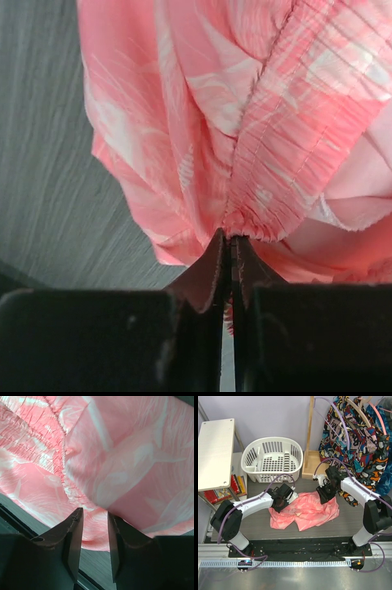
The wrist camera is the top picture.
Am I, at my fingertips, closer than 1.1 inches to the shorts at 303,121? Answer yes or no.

no

